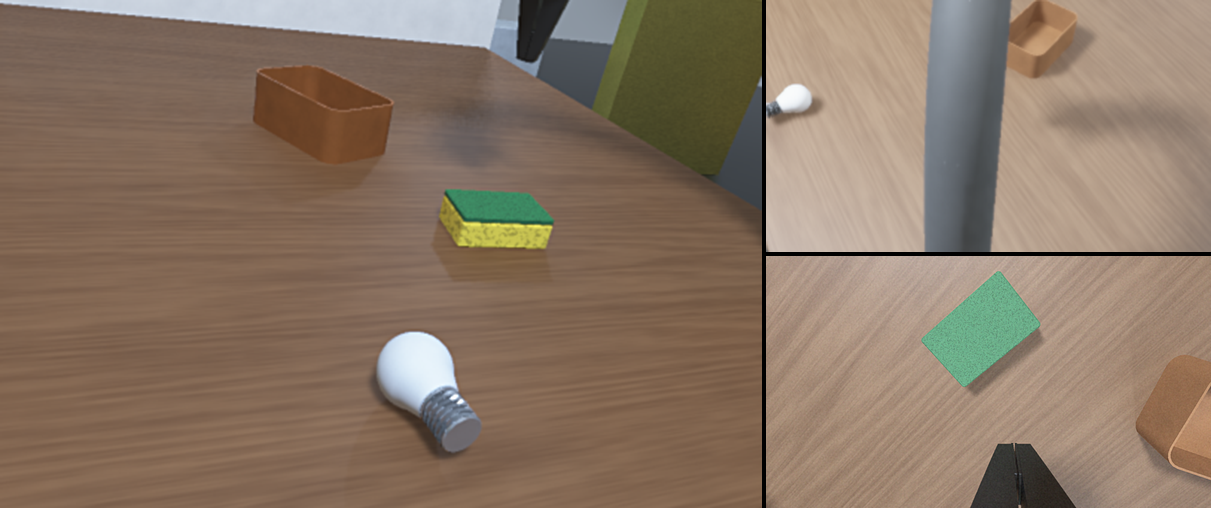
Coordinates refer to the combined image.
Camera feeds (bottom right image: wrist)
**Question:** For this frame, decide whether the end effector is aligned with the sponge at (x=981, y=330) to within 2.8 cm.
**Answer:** Nope

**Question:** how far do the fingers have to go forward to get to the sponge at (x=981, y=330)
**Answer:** It's 4.7 in.

